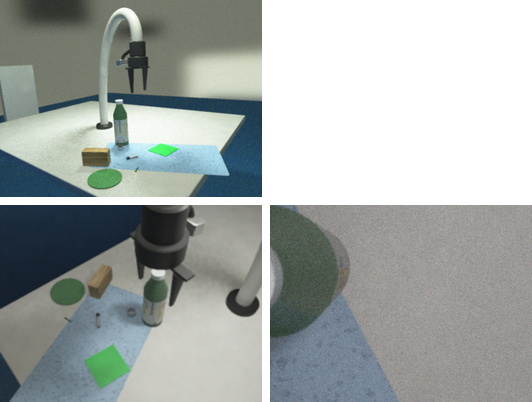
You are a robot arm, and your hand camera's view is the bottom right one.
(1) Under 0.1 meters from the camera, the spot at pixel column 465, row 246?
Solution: Nope.
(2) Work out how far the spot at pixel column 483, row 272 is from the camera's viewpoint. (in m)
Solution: 0.326 meters.
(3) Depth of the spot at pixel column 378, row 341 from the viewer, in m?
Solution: 0.327 meters.
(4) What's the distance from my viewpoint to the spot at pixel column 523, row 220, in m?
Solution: 0.324 meters.
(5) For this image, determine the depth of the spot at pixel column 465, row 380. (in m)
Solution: 0.334 meters.
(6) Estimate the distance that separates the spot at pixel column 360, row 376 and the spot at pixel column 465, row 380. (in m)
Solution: 0.081 meters.
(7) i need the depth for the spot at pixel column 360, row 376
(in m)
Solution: 0.328 meters.
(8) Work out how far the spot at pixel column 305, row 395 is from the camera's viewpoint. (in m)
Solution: 0.327 meters.
